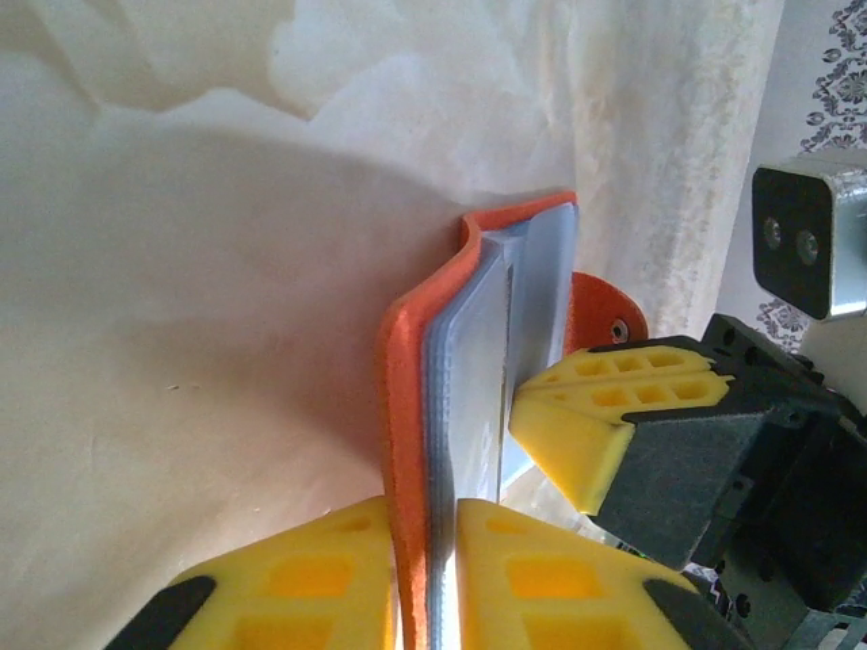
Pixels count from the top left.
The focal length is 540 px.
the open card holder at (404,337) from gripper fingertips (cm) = 3.9
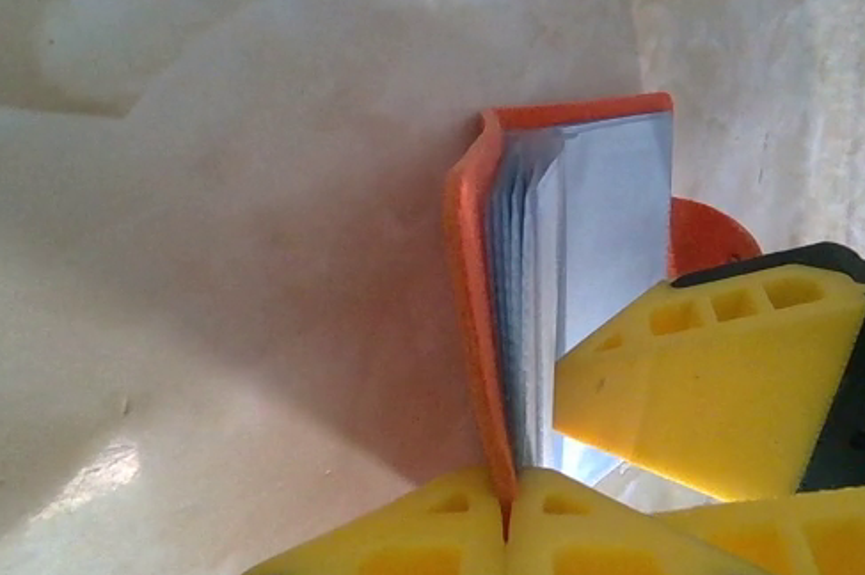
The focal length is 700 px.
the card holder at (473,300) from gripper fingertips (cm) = 3.3
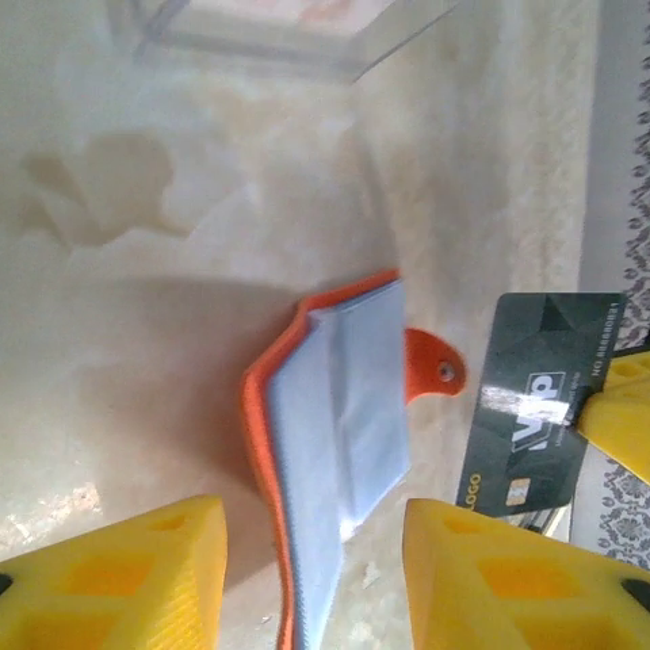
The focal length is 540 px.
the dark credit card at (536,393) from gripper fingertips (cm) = 11.6
